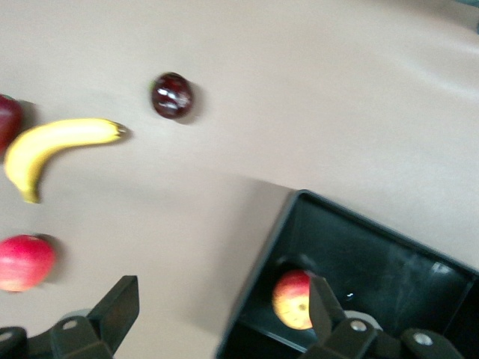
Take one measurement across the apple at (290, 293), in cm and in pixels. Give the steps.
Physical span ≈ 7.3 cm
Opposite edges: (290, 271), (292, 328)
Span in the image = √((292 - 290)² + (328 - 271)²) = 57 px
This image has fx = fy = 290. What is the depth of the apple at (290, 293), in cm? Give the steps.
Depth = focal length × physical span / span in the image = 290 × 7.3 / 57 = 37.1 cm
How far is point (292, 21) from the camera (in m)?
0.408
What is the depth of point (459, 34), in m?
0.397
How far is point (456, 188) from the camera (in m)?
0.414
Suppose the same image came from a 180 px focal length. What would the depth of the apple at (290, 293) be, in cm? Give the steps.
Depth = focal length × physical span / span in the image = 180 × 7.3 / 57 = 23.1 cm
